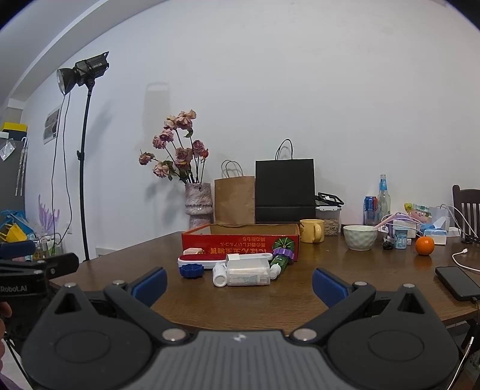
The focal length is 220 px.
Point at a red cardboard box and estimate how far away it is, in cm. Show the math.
Position in the image: (214, 238)
Edges: (182, 234), (298, 242)
Size in pixels = √((298 − 182)² + (242 − 234)²) = 116 px
Real size ≈ 32.1 cm
Depth = focal length × real size ÷ size in pixels = 220 × 32.1 ÷ 116 = 60.9 cm
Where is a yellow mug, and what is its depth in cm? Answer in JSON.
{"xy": [312, 229], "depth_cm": 76.7}
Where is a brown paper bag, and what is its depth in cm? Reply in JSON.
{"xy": [234, 193], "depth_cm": 102.5}
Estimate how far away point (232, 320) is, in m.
0.293
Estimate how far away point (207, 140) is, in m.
1.093
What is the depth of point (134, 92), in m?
1.191
